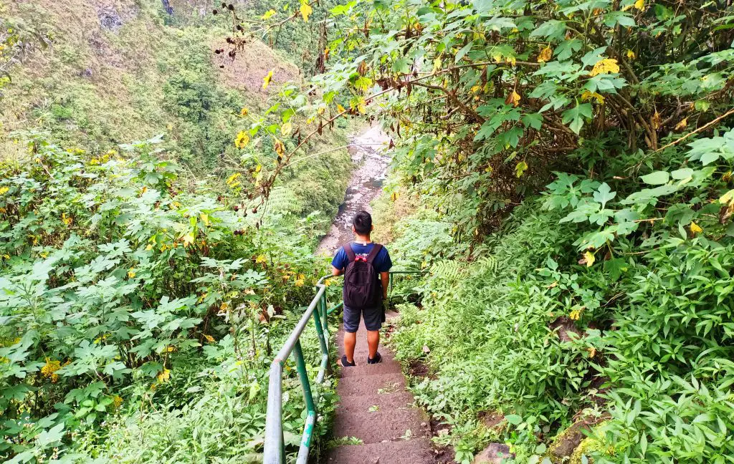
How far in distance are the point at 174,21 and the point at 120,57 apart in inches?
516

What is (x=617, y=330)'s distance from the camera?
261cm

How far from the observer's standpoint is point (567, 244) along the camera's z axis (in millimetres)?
3328

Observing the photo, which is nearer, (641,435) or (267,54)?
(641,435)

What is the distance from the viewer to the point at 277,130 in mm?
2938

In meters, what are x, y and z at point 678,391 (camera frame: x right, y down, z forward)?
(1.75, 0.90, 2.03)

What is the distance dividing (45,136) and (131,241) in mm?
2743

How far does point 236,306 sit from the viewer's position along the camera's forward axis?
15.7 feet

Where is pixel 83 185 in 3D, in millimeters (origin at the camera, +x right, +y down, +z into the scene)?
(-5089, -843, 6477)

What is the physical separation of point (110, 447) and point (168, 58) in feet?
152

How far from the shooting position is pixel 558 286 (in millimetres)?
3033

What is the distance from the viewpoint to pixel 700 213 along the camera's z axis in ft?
7.61

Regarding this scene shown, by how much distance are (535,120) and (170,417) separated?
393 cm

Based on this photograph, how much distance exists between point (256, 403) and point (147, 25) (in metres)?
50.8

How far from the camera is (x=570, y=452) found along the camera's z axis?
2295mm

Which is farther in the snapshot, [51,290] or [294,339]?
[51,290]

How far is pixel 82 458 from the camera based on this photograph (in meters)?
3.14

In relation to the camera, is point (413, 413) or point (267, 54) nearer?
point (413, 413)

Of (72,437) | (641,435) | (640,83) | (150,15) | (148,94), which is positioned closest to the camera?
(641,435)

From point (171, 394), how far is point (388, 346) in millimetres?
2868

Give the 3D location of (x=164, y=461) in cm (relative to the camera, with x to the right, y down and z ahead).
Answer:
(-140, 158, 249)

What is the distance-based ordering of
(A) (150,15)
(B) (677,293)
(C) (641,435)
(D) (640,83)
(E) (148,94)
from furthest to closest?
(A) (150,15)
(E) (148,94)
(D) (640,83)
(B) (677,293)
(C) (641,435)

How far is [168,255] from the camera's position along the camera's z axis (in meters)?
5.12
